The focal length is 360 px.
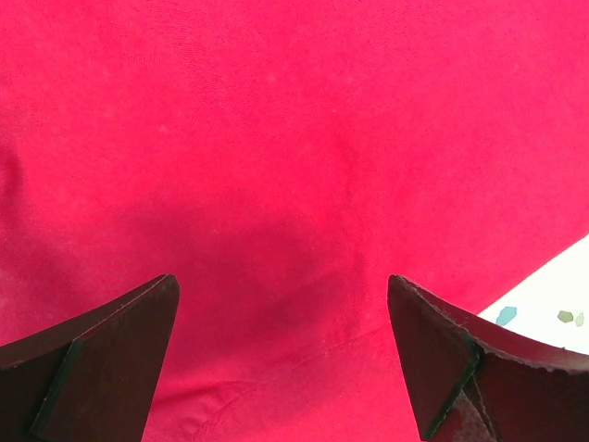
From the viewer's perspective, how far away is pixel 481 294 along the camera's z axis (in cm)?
21.3

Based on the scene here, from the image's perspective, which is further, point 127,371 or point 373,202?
point 373,202

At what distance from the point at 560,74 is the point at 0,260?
1.016ft

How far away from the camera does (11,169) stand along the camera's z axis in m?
0.154

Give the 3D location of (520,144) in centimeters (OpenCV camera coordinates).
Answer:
(13.4, -4.6, 21.0)

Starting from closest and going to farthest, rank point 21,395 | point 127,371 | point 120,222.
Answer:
point 21,395, point 127,371, point 120,222

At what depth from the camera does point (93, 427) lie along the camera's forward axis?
86mm

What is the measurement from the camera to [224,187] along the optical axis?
0.176m

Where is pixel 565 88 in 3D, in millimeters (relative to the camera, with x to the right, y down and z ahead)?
(163, -80, 213)

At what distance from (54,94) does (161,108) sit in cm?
4.4

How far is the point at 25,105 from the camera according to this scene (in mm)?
154

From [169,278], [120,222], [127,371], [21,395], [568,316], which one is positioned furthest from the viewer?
[568,316]

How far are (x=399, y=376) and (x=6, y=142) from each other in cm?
22.8

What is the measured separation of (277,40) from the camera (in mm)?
175

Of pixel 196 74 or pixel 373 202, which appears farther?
pixel 373 202

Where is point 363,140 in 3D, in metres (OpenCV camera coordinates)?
(0.036, -0.042, 0.189)

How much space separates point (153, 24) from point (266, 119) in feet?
0.212

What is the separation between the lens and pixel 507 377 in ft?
0.211

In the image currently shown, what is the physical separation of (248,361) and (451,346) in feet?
0.411

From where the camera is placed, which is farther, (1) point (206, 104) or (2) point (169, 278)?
(1) point (206, 104)

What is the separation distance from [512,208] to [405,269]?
7.8 centimetres

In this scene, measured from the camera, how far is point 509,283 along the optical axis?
0.713 ft

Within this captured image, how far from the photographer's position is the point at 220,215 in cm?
17.7
